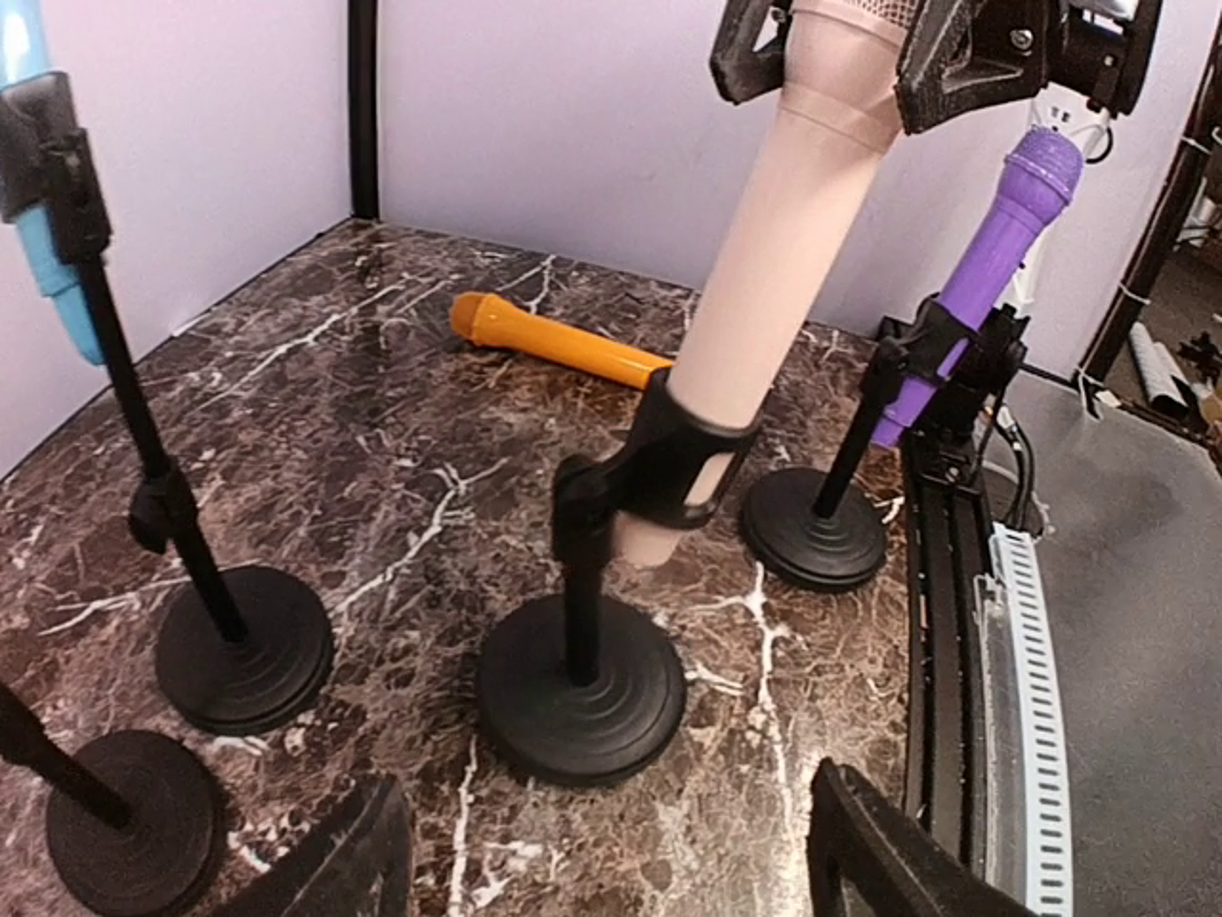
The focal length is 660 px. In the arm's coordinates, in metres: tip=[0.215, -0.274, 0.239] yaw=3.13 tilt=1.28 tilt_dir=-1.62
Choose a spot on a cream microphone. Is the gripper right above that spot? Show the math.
Cream microphone: at (829, 142)
Where the gripper would land: below the picture
Offset right in the picture ≈ 0.056 m
Offset up in the picture ≈ 0.144 m
Picture right, in the arm's axes = (cos(yaw), sin(yaw)) = (cos(3.13), sin(3.13)) = (-1.000, 0.012)
Picture up, in the arm's axes = (-sin(yaw), cos(yaw)) = (-0.012, -1.000)
Move = offset right * picture right + offset up * picture up = 0.056 * (-1.000, 0.012) + 0.144 * (-0.012, -1.000) = (-0.058, -0.143) m
New position = tip + move = (0.215, -0.274) + (-0.058, -0.143) = (0.157, -0.417) m
Length of the move = sqrt((-0.058)^2 + (-0.143)^2) = 0.154 m
Lined up (within 0.02 m)? 0.154 >= 0.02, so no
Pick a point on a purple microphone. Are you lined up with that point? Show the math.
Purple microphone: at (1041, 172)
Where the gripper would land: below the picture
Offset right in the picture ≈ 0.249 m
Offset up in the picture ≈ 0.290 m
Picture right, in the arm's axes = (cos(yaw), sin(yaw)) = (cos(3.13), sin(3.13)) = (-1.000, 0.012)
Picture up, in the arm's axes = (-sin(yaw), cos(yaw)) = (-0.012, -1.000)
Move = offset right * picture right + offset up * picture up = 0.249 * (-1.000, 0.012) + 0.290 * (-0.012, -1.000) = (-0.252, -0.287) m
New position = tip + move = (0.215, -0.274) + (-0.252, -0.287) = (-0.037, -0.561) m
Length of the move = sqrt((-0.252)^2 + (-0.287)^2) = 0.382 m
Lined up (within 0.02 m)? 0.382 >= 0.02, so no
